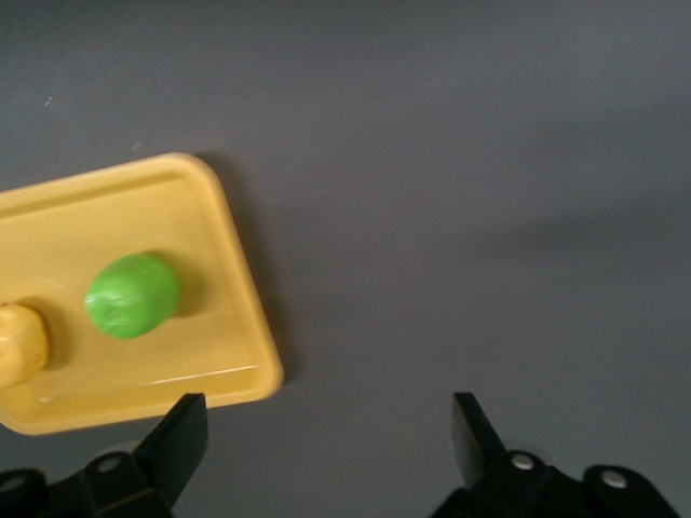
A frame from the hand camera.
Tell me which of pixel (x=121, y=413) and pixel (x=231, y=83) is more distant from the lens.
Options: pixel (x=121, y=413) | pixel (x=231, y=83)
pixel (x=121, y=413)
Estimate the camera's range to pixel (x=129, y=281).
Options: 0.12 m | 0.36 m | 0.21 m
0.36 m
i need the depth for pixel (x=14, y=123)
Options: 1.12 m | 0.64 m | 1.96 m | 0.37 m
0.37 m
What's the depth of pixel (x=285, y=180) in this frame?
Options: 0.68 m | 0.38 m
0.38 m
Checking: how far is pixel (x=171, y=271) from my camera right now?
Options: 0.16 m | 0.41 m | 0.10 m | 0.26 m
0.41 m
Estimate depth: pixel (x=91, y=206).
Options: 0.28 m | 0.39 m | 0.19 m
0.39 m
